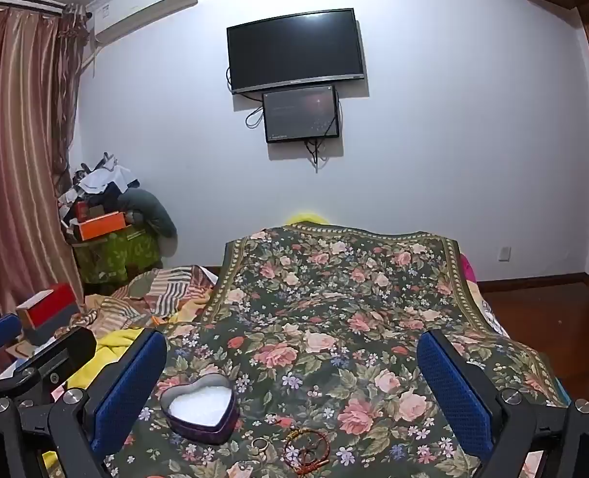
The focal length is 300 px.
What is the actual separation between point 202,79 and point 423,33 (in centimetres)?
133.4

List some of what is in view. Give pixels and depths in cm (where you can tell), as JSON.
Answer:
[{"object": "red woven bracelet", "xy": [306, 450]}, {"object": "purple heart-shaped tin", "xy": [201, 405], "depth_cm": 32.6}, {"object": "floral cloth", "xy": [337, 296], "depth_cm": 69.5}, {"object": "ring", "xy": [260, 444]}]

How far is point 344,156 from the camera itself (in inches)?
62.38

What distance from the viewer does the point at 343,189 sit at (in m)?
1.638

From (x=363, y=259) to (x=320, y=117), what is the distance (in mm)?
914

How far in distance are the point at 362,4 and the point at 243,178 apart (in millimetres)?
1281

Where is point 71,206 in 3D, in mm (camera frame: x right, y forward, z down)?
(-1445, 1547, -227)

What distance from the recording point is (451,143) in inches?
57.06

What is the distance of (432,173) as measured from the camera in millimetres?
1521

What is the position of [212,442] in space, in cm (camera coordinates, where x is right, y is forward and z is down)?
(-9.5, 28.2, 23.8)

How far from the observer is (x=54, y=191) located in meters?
1.485

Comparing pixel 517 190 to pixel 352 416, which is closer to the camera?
pixel 352 416

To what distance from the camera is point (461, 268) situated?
84.2cm

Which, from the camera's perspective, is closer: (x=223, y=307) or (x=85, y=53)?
(x=223, y=307)

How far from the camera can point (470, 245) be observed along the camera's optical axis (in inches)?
62.54

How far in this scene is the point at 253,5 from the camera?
139.4cm

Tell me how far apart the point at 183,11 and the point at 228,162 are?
1143 millimetres

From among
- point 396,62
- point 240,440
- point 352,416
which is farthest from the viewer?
point 396,62
